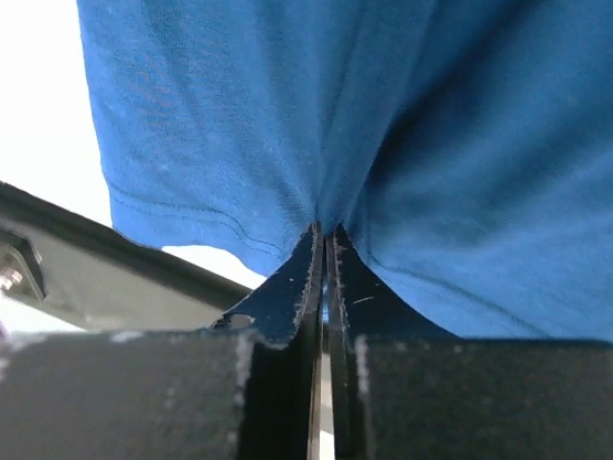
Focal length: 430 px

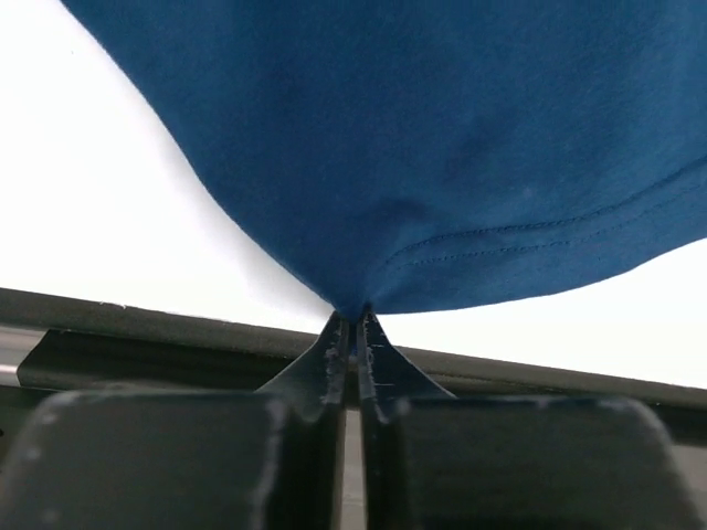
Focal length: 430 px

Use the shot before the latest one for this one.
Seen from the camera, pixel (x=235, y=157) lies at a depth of 15.5 cm.
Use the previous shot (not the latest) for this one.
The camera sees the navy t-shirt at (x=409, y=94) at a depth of 11.9 cm.
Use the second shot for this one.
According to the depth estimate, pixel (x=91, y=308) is 14.7 cm from the camera.
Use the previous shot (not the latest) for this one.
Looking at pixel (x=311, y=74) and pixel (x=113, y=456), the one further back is pixel (x=311, y=74).
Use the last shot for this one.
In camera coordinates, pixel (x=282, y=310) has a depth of 14.5 cm.
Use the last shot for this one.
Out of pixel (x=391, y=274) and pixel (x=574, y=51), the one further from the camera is pixel (x=391, y=274).
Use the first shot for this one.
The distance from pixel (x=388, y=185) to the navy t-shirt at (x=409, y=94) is 3.1 cm.
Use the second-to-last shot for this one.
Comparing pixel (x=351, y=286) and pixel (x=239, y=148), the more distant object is pixel (x=239, y=148).
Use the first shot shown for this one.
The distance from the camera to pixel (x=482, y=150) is 11.8 cm.
